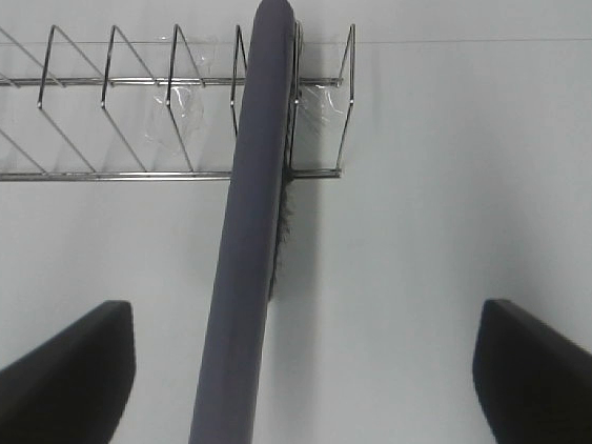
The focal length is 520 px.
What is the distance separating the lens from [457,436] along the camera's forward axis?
37.1 cm

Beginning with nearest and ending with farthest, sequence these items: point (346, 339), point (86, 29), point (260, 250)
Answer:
point (260, 250)
point (346, 339)
point (86, 29)

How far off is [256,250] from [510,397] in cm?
17.8

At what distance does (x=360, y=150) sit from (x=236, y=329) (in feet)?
0.698

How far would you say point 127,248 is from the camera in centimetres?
39.1

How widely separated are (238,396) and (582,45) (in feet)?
1.352

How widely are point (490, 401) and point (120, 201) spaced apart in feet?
1.108

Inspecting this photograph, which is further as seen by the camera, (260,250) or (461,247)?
(461,247)

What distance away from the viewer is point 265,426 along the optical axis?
1.203 feet

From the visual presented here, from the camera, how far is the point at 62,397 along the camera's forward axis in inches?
3.49

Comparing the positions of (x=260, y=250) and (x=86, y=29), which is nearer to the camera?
(x=260, y=250)

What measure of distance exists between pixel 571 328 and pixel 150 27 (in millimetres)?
405

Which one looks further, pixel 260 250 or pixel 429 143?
pixel 429 143

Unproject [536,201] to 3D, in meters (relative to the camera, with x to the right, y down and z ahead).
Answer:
(0.190, -0.016, 0.414)

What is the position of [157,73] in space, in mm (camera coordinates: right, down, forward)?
(-113, -121, 426)

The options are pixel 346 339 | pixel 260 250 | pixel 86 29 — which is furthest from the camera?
pixel 86 29

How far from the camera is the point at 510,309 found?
0.111 metres

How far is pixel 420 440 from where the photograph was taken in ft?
1.213

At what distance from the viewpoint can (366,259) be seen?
0.397 m

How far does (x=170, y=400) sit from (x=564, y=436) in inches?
12.62

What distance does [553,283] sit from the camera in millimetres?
399

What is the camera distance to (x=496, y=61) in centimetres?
44.2

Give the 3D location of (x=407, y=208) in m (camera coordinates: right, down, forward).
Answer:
(0.087, -0.010, 0.408)
